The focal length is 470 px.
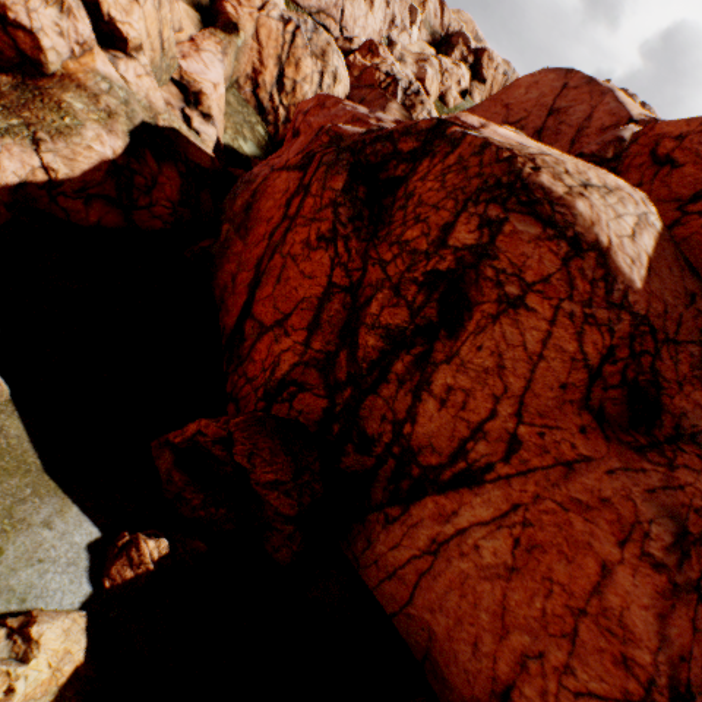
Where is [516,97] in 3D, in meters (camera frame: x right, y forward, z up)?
(13.46, 37.57, 20.74)

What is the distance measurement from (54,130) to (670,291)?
814 inches

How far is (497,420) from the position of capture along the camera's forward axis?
1245cm

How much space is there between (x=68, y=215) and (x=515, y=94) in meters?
35.6

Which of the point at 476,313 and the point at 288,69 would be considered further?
the point at 288,69

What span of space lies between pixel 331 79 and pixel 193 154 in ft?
59.5

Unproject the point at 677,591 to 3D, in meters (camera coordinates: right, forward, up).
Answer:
(7.12, 10.74, -5.22)

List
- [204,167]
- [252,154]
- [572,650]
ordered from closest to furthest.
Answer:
1. [572,650]
2. [204,167]
3. [252,154]

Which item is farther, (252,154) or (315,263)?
(252,154)

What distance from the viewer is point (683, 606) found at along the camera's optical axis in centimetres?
1065

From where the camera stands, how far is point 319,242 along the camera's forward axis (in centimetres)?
1424

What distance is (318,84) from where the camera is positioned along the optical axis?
113 ft

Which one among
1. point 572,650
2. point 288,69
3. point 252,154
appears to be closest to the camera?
point 572,650

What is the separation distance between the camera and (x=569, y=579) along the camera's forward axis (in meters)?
11.3

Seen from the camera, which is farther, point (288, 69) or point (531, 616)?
point (288, 69)

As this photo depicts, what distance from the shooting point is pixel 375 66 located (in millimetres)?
41543

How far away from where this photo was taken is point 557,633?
11.1m

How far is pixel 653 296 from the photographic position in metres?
11.8

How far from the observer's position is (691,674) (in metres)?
10.3

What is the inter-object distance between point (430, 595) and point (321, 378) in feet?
21.1

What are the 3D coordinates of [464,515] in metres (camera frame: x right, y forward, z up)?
(2.95, 12.63, -4.28)

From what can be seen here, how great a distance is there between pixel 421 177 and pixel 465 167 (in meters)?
1.52

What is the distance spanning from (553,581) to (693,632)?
110 inches
